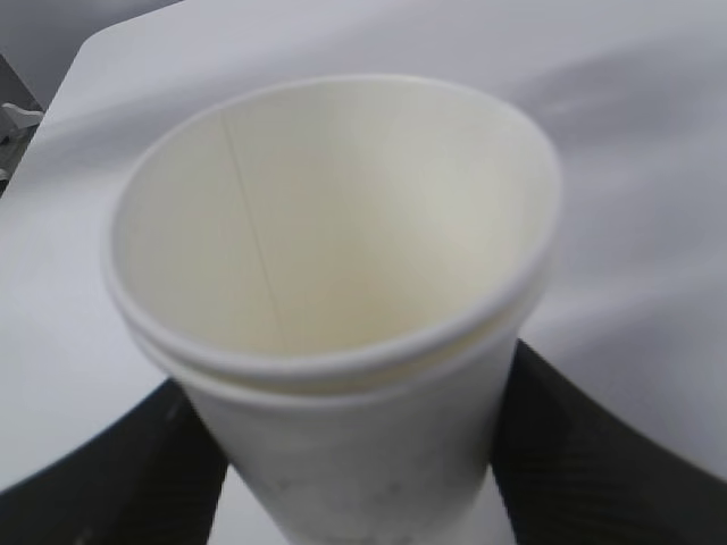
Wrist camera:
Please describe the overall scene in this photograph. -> A white, tapered cup is seen close up from above, with its open rim facing the camera. Behind it is a pale, smooth surface crossed by soft shadows, and dark, blurred shapes appear on either side of the lower part of the cup. A small part of a darker background is visible at the upper left.
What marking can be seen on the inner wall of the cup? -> A thin, faint seam-like line runs down the inner wall from near the rim.
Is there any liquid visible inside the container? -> No, it appears empty.
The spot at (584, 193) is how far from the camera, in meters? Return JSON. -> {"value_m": 0.242}
